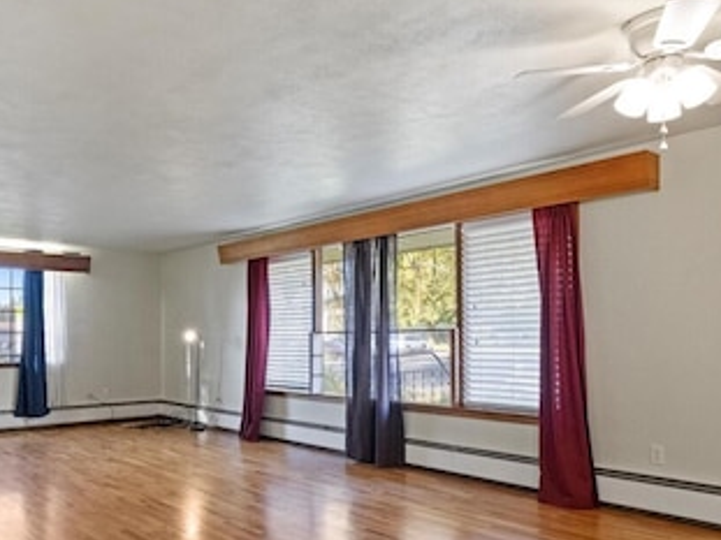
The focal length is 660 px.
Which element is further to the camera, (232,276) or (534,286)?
(232,276)

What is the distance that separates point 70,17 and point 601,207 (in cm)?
367

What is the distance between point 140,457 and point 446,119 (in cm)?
424

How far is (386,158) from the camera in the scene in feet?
15.4

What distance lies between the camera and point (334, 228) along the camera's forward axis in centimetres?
646

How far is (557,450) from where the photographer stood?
15.6ft

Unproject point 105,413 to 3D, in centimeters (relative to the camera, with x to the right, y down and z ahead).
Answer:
(-351, 196, 836)

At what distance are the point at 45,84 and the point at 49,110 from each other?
0.35 meters

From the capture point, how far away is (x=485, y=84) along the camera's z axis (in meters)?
3.50

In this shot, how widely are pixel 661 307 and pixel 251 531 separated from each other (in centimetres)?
298

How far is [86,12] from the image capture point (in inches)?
96.9

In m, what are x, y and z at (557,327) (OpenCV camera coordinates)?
(1.33, 0.44, 4.91)

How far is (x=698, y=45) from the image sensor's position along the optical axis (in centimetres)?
333

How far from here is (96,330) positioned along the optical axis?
27.4ft

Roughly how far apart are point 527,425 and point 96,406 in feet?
18.9

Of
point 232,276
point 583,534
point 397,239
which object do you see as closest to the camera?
point 583,534

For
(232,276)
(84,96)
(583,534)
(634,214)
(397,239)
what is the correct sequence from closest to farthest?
(84,96), (583,534), (634,214), (397,239), (232,276)

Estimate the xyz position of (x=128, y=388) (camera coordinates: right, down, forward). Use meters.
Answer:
(-3.26, 1.65, 8.65)

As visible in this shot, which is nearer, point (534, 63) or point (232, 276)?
point (534, 63)

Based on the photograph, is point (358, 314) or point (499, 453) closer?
point (499, 453)

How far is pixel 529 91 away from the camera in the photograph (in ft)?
11.9

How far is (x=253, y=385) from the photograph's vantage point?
7295 mm

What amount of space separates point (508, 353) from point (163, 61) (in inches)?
139
